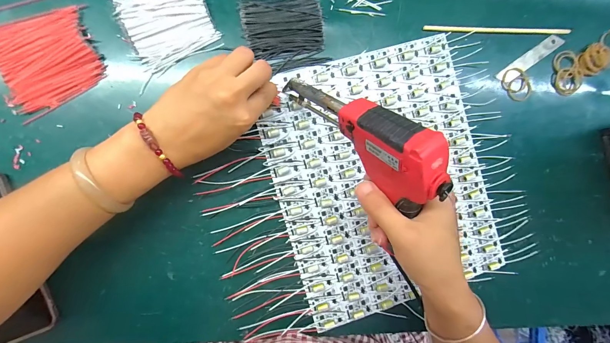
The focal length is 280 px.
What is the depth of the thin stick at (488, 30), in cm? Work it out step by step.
Edges: (422, 28), (571, 32)
Physical size ≈ 17.9 cm
Size in the image = √((571 - 422)² + (32 - 28)²) = 149 px
Depth = focal length × physical size / size in the image = 280 × 17.9 / 149 = 33.6 cm
